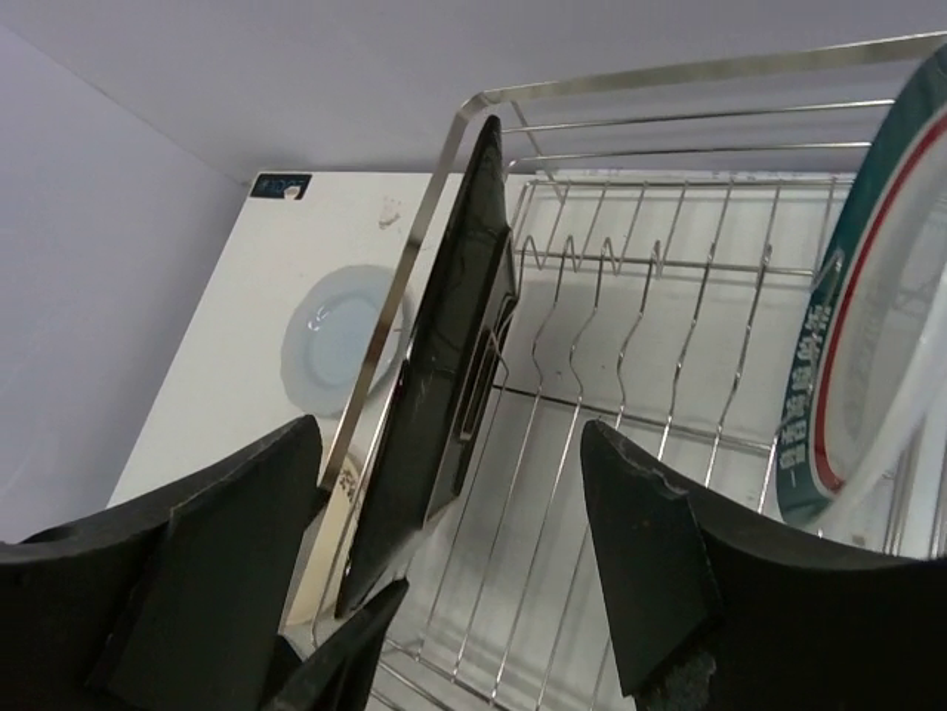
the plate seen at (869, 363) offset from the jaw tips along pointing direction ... 8 centimeters
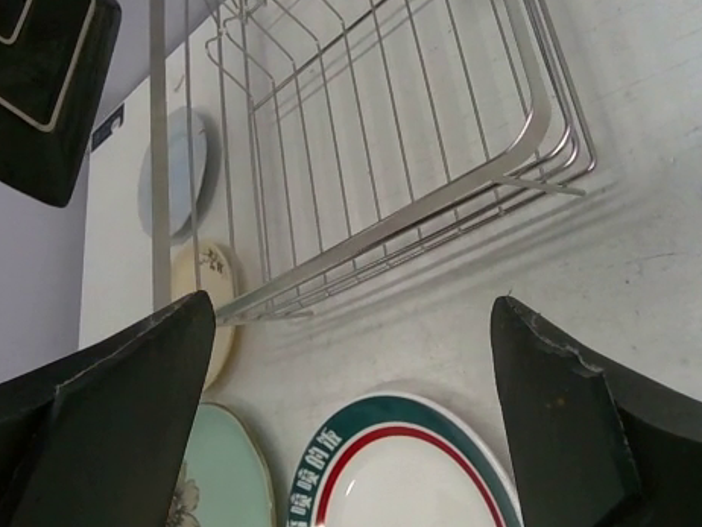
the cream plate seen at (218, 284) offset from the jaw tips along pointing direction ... 25 centimeters
